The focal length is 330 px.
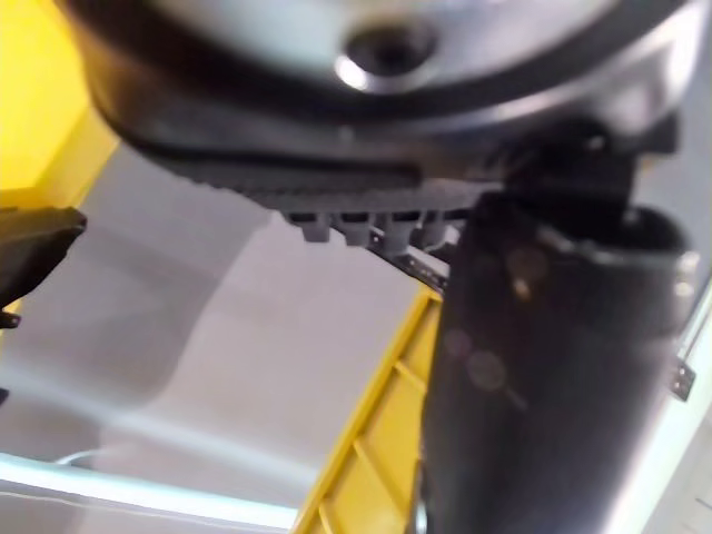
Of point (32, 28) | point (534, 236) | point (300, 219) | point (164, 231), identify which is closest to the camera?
point (534, 236)

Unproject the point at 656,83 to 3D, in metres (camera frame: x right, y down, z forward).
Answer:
(0.050, -0.035, 0.057)

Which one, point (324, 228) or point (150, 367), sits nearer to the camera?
point (324, 228)

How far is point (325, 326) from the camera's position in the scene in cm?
76.1

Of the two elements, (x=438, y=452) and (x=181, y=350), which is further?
(x=181, y=350)

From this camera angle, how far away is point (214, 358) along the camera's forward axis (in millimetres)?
696

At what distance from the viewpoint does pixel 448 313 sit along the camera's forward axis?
64 mm

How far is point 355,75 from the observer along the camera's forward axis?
0.155 feet

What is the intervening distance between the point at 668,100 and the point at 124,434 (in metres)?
0.907

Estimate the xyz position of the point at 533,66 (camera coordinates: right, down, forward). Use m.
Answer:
(0.023, -0.031, 0.047)

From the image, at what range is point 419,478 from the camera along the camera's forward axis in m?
0.072

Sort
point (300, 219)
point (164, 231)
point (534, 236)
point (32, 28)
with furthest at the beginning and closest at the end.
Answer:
point (164, 231), point (32, 28), point (300, 219), point (534, 236)

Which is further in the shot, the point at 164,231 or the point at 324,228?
the point at 164,231

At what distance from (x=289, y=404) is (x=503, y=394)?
79.2cm

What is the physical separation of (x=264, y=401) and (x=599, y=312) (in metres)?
0.798

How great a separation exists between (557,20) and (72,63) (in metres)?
0.464

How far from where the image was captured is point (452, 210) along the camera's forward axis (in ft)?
0.219

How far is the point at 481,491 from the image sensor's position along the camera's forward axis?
0.060 metres

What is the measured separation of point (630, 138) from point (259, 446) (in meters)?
0.878

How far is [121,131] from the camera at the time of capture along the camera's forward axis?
2.13 inches

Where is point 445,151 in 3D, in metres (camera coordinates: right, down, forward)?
(0.011, -0.020, 0.050)

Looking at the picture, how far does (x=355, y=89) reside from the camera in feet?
0.154

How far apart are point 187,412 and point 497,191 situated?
2.686ft
